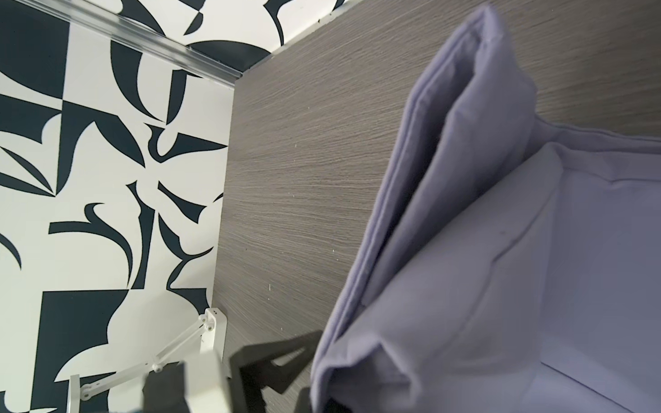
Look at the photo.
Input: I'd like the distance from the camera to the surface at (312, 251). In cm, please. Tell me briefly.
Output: Along the camera's viewing axis, the surface at (312, 251) is 42.5 cm out.
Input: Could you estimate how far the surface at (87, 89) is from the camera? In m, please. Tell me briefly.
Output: In this image, the depth of the surface at (87, 89) is roughly 0.571 m.
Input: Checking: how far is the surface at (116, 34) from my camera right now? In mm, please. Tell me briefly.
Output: The depth of the surface at (116, 34) is 586 mm.
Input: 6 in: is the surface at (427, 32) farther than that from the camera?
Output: yep
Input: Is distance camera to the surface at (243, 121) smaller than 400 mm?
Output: nope
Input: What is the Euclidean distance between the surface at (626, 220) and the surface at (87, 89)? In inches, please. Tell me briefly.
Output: Measured point to point, the surface at (626, 220) and the surface at (87, 89) are 30.1 in apart.
